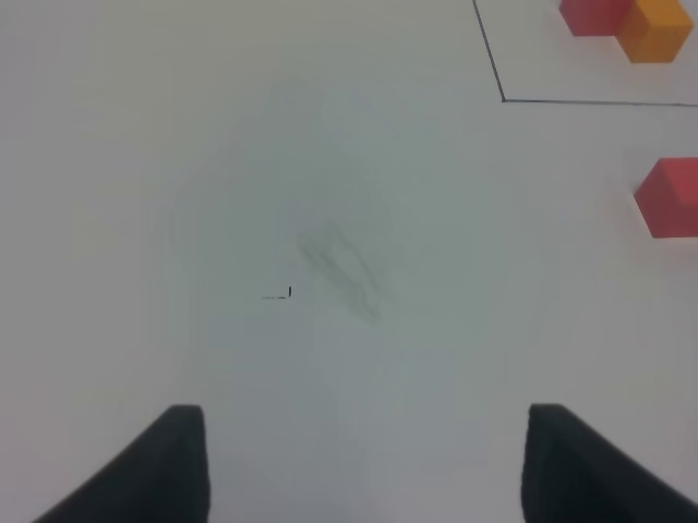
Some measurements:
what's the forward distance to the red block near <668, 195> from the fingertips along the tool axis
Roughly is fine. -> 34 cm ahead.
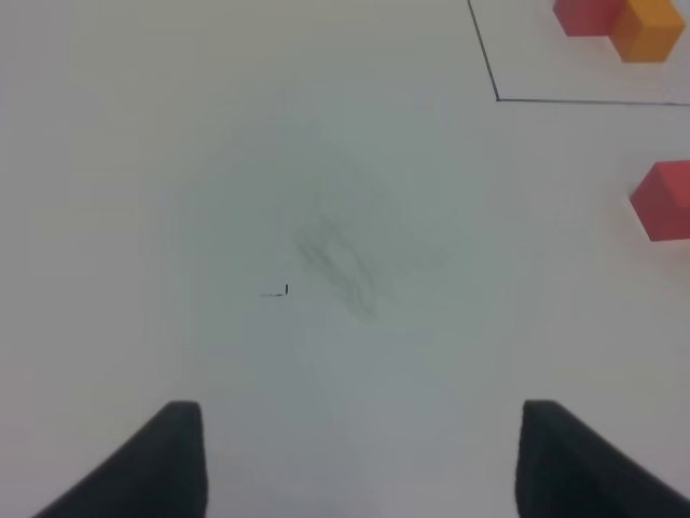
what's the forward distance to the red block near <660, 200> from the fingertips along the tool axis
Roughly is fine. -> 34 cm ahead.
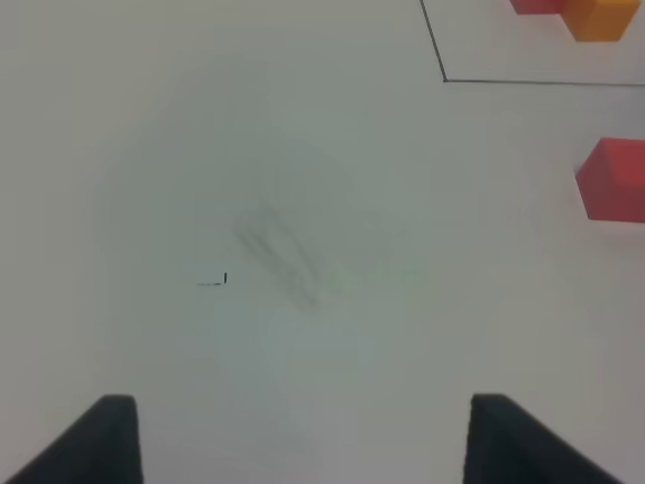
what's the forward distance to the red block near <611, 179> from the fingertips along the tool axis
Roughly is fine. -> 34 cm ahead.
